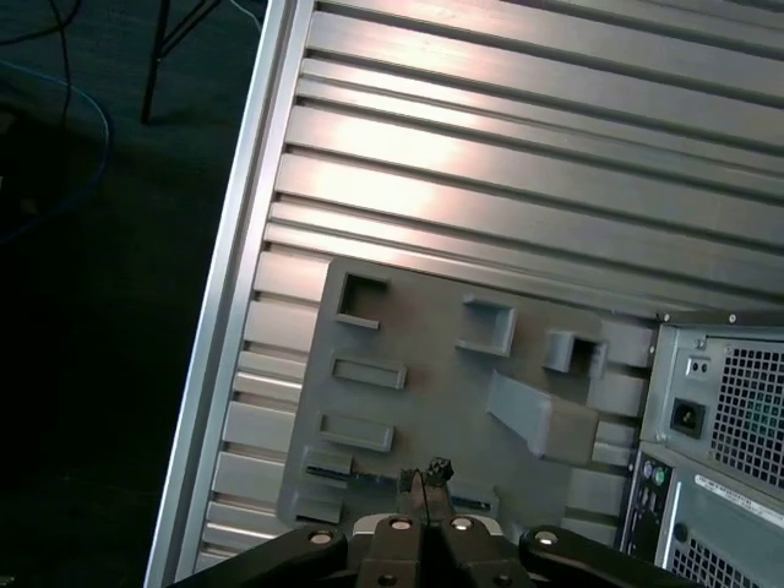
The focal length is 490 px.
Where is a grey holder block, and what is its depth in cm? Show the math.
Position in the image: (556, 428)
Opposite edges: (529, 448), (549, 395)
Apparent size = √((549 - 529)² + (448 - 395)²) = 57 px
Physical size ≈ 2.9 cm
Depth = focal length × physical size / apparent size = 490 × 2.9 / 57 = 24.9 cm
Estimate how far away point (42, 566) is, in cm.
115.2
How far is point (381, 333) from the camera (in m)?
0.37
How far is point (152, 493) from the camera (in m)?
1.16
